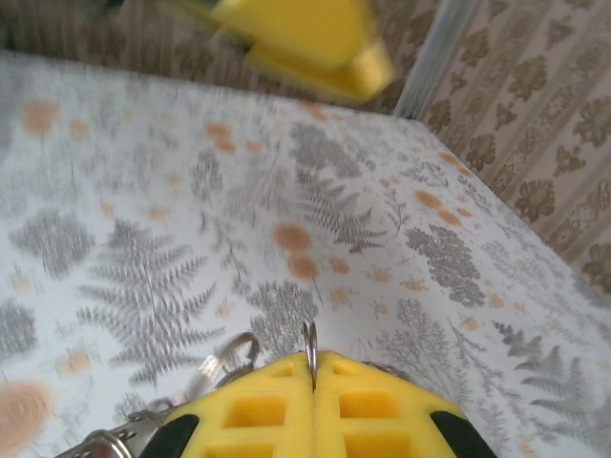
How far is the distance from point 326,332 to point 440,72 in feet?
2.202

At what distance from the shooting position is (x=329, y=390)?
70mm

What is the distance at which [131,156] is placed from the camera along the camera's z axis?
0.404 meters

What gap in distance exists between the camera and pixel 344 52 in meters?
0.105

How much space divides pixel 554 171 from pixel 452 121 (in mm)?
244

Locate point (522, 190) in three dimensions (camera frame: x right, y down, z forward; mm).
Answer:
(347, -62, 598)

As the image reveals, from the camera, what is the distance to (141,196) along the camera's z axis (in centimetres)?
36.2

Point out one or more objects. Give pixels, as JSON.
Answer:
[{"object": "keyring", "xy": [310, 342]}]

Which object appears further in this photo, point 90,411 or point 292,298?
point 292,298

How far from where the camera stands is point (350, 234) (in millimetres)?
412

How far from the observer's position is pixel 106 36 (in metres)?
0.585

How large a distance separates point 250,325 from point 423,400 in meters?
0.234

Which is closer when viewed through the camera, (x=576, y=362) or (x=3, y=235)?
(x=3, y=235)

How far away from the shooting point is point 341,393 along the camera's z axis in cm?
7.0

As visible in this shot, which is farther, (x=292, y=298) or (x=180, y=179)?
(x=180, y=179)

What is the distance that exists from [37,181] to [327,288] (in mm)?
282

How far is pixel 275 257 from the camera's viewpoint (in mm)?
351

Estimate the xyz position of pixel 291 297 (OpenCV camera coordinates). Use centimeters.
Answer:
(-1.4, 5.9, 32.0)
